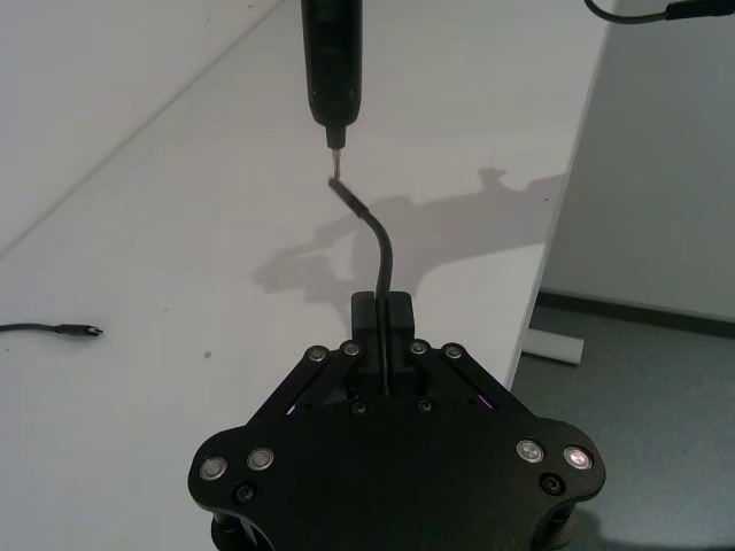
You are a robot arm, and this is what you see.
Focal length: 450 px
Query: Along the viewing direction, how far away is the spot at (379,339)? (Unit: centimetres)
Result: Along the camera's viewing axis, the spot at (379,339) is 15.8 cm out.
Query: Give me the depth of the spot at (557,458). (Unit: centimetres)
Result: The spot at (557,458) sits 10.4 cm from the camera.
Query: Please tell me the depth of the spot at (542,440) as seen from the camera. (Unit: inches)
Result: Looking through the camera, the spot at (542,440) is about 4.3 in away.
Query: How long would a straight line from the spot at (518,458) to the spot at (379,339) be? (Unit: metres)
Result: In the real scene, the spot at (518,458) and the spot at (379,339) are separated by 0.066 m, point to point.
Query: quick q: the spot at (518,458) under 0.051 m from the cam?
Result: no
